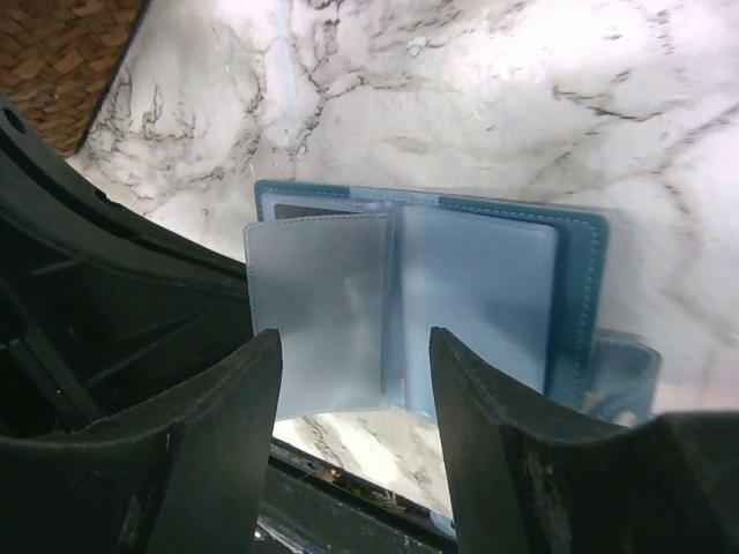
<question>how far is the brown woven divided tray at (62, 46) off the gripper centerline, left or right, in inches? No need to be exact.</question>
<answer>For the brown woven divided tray at (62, 46): 6in to the left.</answer>
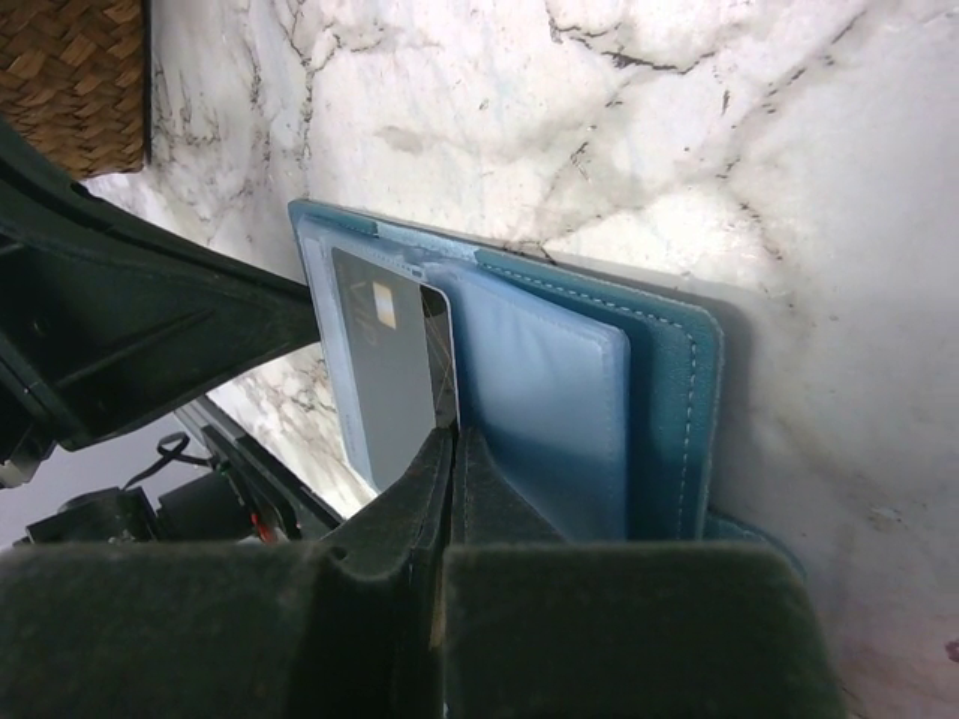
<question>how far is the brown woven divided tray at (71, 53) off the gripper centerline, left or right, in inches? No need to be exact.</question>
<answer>For the brown woven divided tray at (71, 53): 6in to the left.</answer>
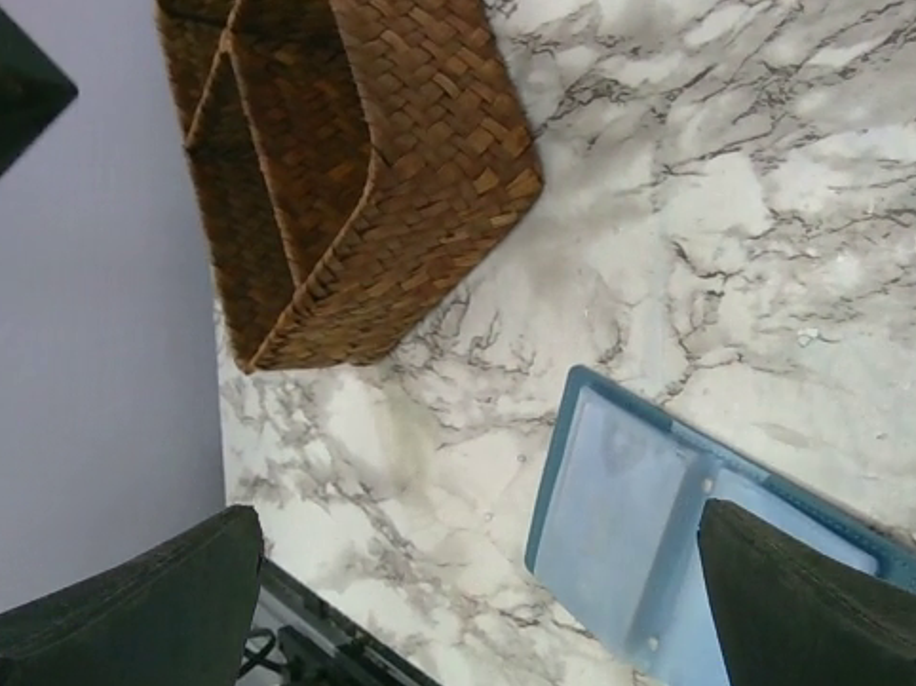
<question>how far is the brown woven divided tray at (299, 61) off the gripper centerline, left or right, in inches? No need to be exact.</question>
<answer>For the brown woven divided tray at (299, 61): 4in to the left.</answer>
